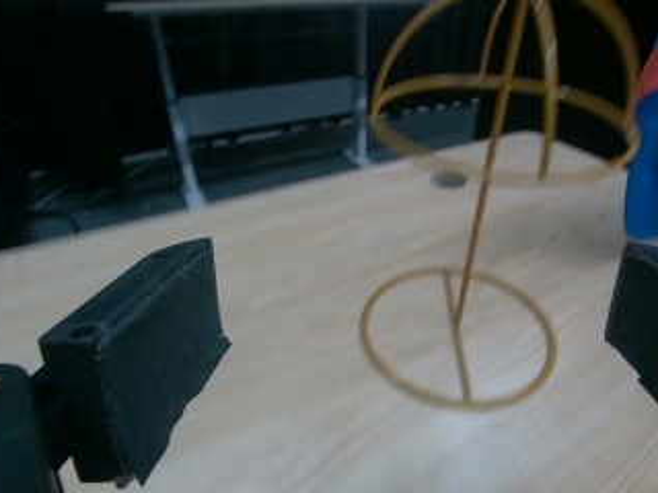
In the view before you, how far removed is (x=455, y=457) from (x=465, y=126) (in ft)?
7.971

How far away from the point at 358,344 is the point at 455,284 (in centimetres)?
11.8

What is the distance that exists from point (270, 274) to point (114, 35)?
1715mm

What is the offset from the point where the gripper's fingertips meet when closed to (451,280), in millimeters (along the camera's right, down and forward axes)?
(97, 25, 307)

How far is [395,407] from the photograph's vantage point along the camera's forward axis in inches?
12.21

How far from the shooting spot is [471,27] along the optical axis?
2.475 metres

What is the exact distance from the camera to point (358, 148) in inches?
79.15

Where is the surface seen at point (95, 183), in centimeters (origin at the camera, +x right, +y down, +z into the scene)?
(-85.0, -23.0, 172.2)

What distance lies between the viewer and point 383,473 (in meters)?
0.272

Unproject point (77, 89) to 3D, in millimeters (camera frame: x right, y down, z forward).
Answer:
(-788, -496, 1480)

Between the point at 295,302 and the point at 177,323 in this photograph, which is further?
the point at 295,302

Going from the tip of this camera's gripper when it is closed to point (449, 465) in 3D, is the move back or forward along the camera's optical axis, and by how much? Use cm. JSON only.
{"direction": "forward", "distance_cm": 16.0}

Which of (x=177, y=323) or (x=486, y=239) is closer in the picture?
(x=177, y=323)

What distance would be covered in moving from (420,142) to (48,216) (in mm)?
1636

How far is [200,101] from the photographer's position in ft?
5.534

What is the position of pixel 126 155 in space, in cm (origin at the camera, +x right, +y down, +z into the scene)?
(-85.3, -38.9, 198.0)

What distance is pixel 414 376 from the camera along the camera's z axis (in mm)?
329

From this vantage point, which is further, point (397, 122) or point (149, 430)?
point (397, 122)

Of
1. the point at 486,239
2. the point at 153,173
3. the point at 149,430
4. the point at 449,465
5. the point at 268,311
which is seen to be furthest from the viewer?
the point at 153,173

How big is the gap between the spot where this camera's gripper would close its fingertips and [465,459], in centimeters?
21.7

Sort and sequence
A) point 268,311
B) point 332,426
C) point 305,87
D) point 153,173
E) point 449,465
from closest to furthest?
point 449,465 → point 332,426 → point 268,311 → point 305,87 → point 153,173

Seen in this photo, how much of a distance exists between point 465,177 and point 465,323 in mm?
291

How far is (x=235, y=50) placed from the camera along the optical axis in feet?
6.244

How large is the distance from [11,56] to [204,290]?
188.4 centimetres

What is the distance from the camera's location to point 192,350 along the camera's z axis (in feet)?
0.282

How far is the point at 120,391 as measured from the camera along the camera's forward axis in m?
0.066

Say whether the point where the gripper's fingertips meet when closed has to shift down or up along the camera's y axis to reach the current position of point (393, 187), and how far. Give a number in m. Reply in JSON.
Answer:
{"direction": "up", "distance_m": 0.085}
